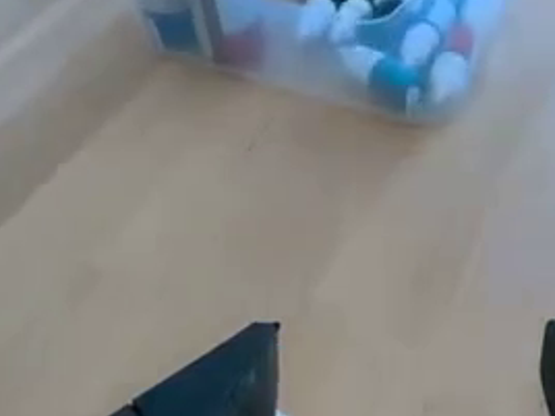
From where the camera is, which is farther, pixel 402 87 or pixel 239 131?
pixel 239 131

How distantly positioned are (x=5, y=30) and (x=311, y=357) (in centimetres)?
28.4

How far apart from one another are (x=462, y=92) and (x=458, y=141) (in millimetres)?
38

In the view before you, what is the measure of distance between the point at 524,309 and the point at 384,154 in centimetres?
10.5

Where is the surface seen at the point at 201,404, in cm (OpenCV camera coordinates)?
(-0.8, 2.2, 7.4)

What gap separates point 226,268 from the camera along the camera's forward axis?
0.961 feet

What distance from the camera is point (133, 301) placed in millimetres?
285

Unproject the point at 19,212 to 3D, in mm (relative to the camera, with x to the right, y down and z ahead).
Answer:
(-119, 2, 321)

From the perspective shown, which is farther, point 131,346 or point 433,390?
point 131,346

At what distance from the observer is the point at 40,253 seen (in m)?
0.304

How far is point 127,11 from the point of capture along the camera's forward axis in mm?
419

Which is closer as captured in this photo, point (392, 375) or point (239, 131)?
point (392, 375)

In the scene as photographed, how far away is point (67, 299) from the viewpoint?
288 millimetres

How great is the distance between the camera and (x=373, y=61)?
0.310 meters

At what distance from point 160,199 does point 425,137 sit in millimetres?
134

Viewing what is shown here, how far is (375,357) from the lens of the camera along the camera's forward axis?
0.261 metres

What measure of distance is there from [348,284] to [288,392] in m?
0.054

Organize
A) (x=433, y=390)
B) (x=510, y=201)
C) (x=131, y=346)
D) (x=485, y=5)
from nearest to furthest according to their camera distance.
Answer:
(x=433, y=390), (x=131, y=346), (x=510, y=201), (x=485, y=5)

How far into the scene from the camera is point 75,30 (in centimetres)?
41.1

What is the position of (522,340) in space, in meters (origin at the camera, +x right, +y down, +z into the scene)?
(0.099, 0.053, 0.261)

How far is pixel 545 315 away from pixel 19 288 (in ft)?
0.728

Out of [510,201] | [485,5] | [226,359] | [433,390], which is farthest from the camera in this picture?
[485,5]

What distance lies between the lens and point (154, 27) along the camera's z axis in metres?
0.350
